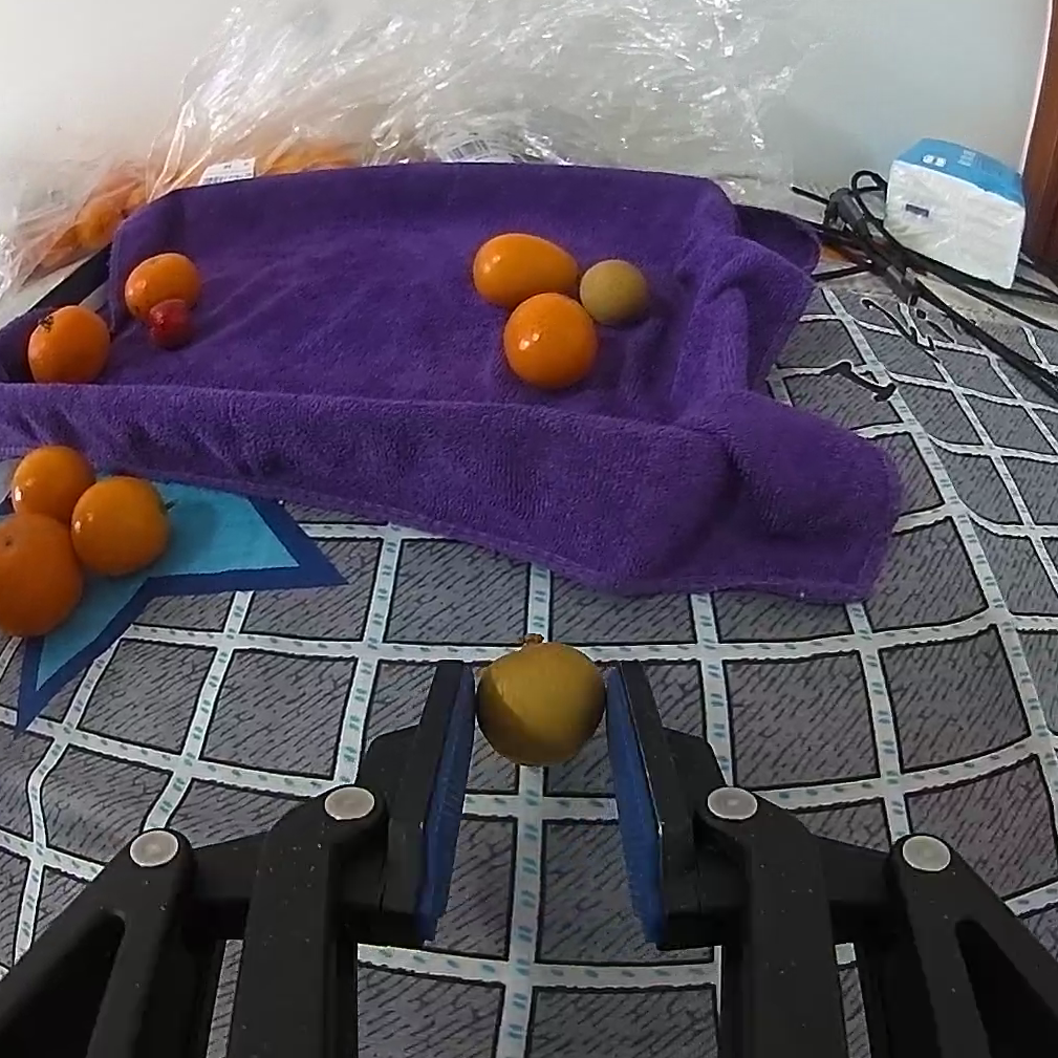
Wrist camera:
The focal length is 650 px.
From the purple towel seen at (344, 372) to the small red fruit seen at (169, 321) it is 3.8 inches.
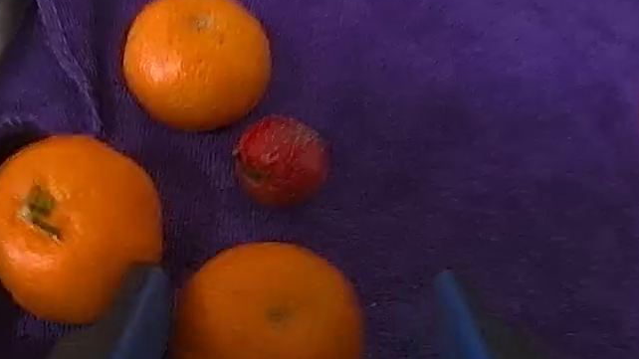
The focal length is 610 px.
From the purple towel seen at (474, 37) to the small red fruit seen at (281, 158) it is 4.0 inches.
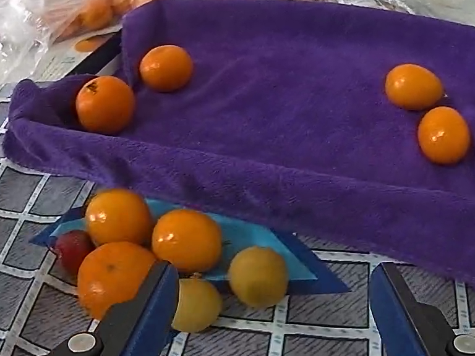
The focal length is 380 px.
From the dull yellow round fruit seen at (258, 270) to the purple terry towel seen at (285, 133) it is 4.2 inches.
